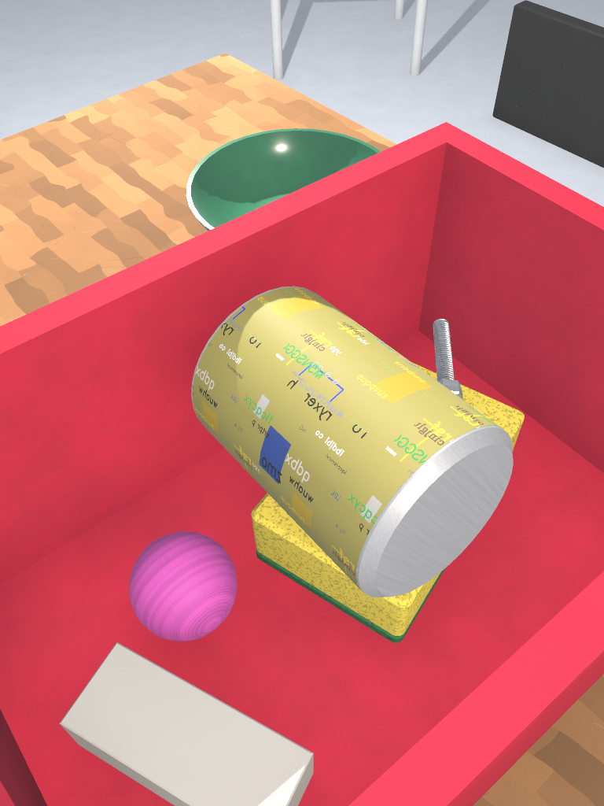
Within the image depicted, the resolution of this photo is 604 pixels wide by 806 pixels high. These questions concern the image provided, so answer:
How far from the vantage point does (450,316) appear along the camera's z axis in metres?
0.38

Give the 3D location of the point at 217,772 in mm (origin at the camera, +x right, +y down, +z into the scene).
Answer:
(-28, 123, 236)

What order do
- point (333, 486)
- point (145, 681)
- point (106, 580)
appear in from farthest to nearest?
point (106, 580), point (145, 681), point (333, 486)

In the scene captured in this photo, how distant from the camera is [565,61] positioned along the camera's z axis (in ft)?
5.23

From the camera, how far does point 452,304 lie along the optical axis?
1.226 ft

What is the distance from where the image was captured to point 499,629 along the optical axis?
0.967 feet

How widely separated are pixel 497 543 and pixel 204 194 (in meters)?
0.29

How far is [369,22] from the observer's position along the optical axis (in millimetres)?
2208

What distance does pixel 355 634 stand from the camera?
0.966 feet

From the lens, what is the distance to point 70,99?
1916mm

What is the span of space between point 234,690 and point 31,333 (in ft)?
0.51

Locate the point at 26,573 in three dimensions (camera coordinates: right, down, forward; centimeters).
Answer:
(-12.2, 7.5, 31.5)

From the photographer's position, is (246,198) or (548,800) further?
(246,198)

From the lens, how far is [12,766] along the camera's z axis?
0.24m

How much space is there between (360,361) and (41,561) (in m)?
0.18

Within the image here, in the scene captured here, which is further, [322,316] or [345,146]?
[345,146]

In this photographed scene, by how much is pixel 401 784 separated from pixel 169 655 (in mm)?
158
